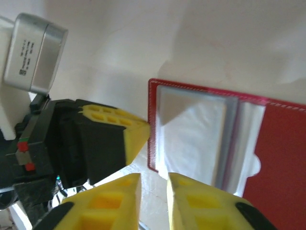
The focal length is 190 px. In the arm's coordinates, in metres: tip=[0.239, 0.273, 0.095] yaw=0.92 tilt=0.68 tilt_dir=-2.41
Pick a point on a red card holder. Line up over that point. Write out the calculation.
Red card holder: at (282, 158)
Spot straight below the gripper: (210, 134)
Offset right in the picture ≈ 0.048 m
Offset up in the picture ≈ -0.005 m
Picture right, in the arm's axes = (cos(yaw), sin(yaw)) = (cos(0.92), sin(0.92)) = (0.606, 0.796)
Picture up, in the arm's axes = (-sin(yaw), cos(yaw)) = (-0.796, 0.606)
Move = offset right × picture right + offset up × picture up = 0.048 × (0.606, 0.796) + (-0.005) × (-0.796, 0.606) = (0.033, 0.035) m
Target = tip + move = (0.239, 0.273) + (0.033, 0.035) = (0.272, 0.308) m
Distance to move = √(0.033² + 0.035²) = 0.048 m
Lined up before moving (within 0.02 m)? 0.048 ≥ 0.02, so no
